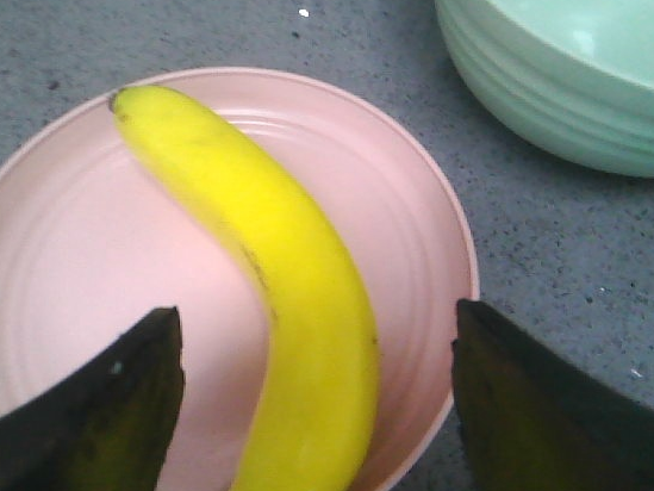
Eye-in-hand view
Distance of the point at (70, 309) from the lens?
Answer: The point at (70, 309) sits about 22.7 centimeters away.
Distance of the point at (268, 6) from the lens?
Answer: The point at (268, 6) sits about 31.6 centimeters away.
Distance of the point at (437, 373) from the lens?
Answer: The point at (437, 373) sits about 21.1 centimeters away.
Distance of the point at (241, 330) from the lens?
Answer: The point at (241, 330) sits about 22.8 centimeters away.
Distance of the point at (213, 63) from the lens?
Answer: The point at (213, 63) sits about 29.4 centimeters away.
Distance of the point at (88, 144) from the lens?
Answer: The point at (88, 144) sits about 25.6 centimeters away.
